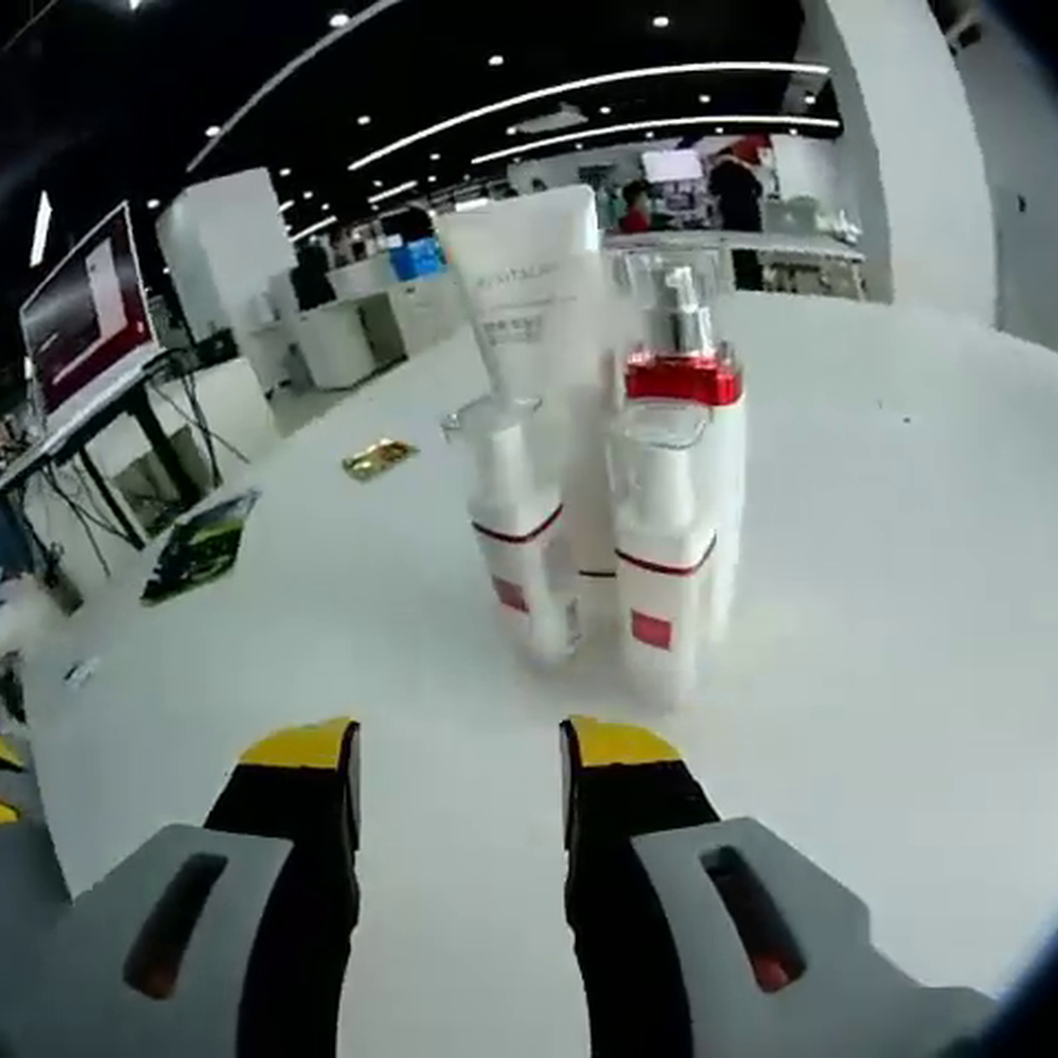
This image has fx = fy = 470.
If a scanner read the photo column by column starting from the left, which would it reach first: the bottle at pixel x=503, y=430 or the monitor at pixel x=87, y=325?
The monitor

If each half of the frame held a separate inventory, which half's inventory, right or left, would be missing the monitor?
Right

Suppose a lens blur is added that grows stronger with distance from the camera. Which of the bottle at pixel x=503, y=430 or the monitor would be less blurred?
The bottle

